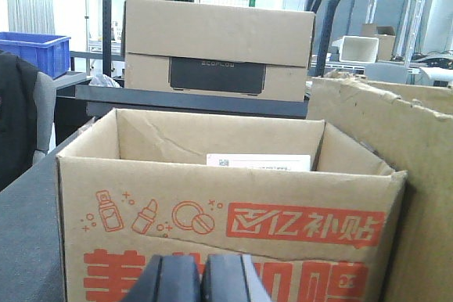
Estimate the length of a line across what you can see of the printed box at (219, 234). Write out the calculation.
Actual size ~ 19.6 cm
Endpoints: (61, 215), (388, 255)
Size in the image = sqrt((388 - 61)**2 + (255 - 215)**2) = 329 px
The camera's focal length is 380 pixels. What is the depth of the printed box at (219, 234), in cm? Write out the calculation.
Distance from the camera = focal length * actual size / size in the image = 380 * 19.6 / 329 = 22.6 cm
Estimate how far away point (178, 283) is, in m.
0.087
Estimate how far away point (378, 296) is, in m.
0.243
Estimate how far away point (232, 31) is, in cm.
88.2
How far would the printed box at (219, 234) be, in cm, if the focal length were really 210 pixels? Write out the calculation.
Distance from the camera = focal length * actual size / size in the image = 210 * 19.6 / 329 = 12.5 cm
